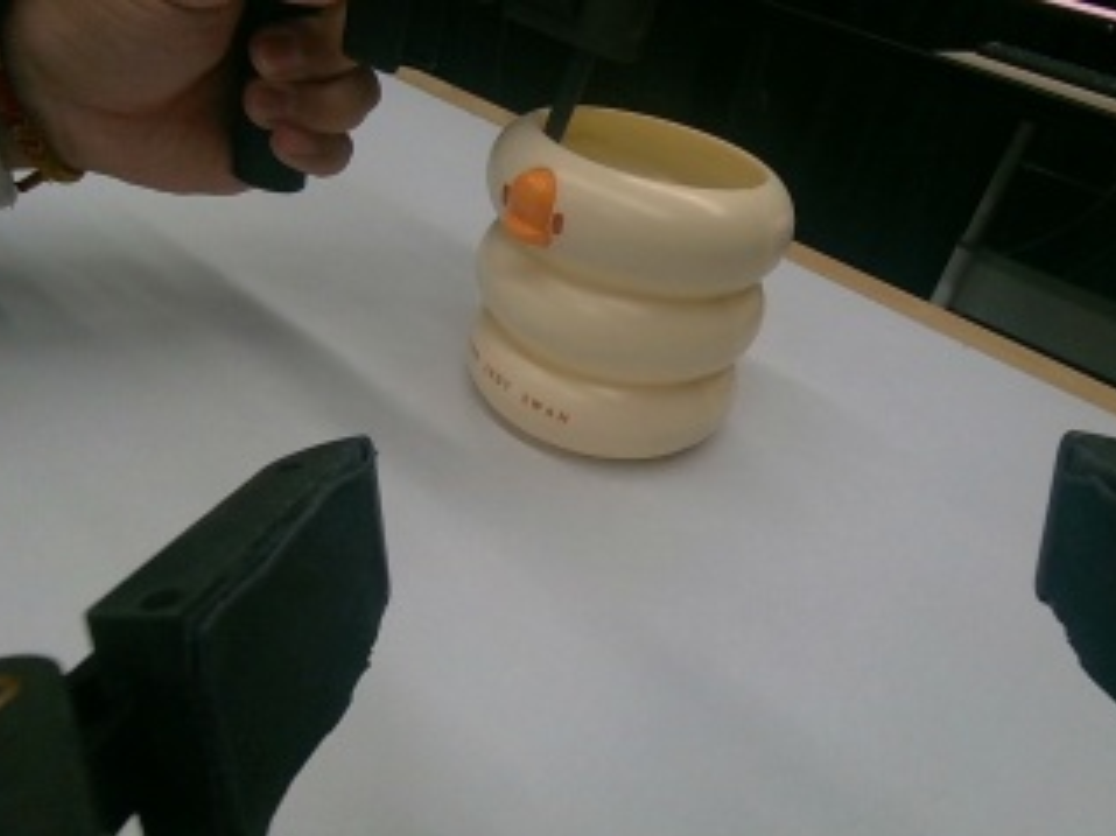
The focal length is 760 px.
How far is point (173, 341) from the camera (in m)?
0.267
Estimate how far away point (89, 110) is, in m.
0.231
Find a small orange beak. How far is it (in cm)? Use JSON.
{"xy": [530, 218], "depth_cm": 22.1}
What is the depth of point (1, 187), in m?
0.237
